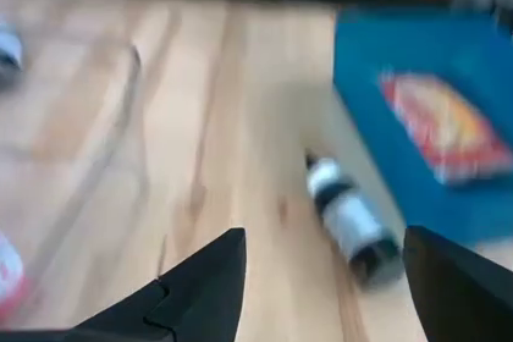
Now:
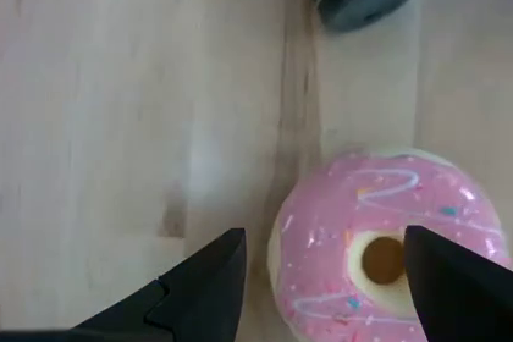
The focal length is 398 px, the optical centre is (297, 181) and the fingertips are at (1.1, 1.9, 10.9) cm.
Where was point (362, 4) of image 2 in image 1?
[385, 273]
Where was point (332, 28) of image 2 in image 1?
[367, 290]
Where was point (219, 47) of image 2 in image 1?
[300, 302]
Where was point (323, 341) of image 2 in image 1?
out of view
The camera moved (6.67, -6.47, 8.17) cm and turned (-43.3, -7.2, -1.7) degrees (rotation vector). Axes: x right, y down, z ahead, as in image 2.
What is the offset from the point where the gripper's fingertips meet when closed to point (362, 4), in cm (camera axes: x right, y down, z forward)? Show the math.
Same point in image 1: (385, 273)
Lens distortion: small
With the camera's turn undone = (385, 273) rotated by (43.3, 7.2, 1.7) degrees = (459, -50)
Parallax in x = 459 − 362 = 97 px
Pixels from centre = 459 − 297 = 162 px
Depth = (focal length × move right − pixels from centre × move ahead) ÷ parallax = (398 × 6.67 − 162 × 8.17) ÷ 97 = (2654.66 − 1323.54) ÷ 97 = 1331.12 ÷ 97 = 13.7 cm
Right of the camera = (x − centre x) × depth ÷ focal length = (362 − 297) × 13.7 ÷ 398 = 2.2 cm
Down from the camera = (y − centre y) × depth ÷ focal length = (4 − 181) × 13.7 ÷ 398 = -6.1 cm
Offset = (right, down, depth) − fingertips = (2.2, -6.1, 13.7) − (1.1, 1.9, 10.9) = (1.1, -8.0, 2.8) cm
Would the fingertips close on that exact spot? no
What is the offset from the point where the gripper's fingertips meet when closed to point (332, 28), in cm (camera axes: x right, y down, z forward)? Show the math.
Same point in image 1: (367, 290)
Lens distortion: small
With the camera's turn undone = (367, 290) rotated by (43.3, 7.2, 1.7) degrees = (433, -29)
Parallax in x = 433 − 332 = 101 px
Pixels from centre = 433 − 297 = 136 px
Depth = (focal length × move right − pixels from centre × move ahead) ÷ parallax = (398 × 6.67 − 136 × 8.17) ÷ 101 = (2654.66 − 1111.12) ÷ 101 = 1543.54 ÷ 101 = 15.3 cm
Right of the camera = (x − centre x) × depth ÷ focal length = (332 − 297) × 15.3 ÷ 398 = 1.3 cm
Down from the camera = (y − centre y) × depth ÷ focal length = (28 − 181) × 15.3 ÷ 398 = -5.9 cm
Offset = (right, down, depth) − fingertips = (1.3, -5.9, 15.3) − (1.1, 1.9, 10.9) = (0.2, -7.8, 4.4) cm
Would the fingertips close on that exact spot? no
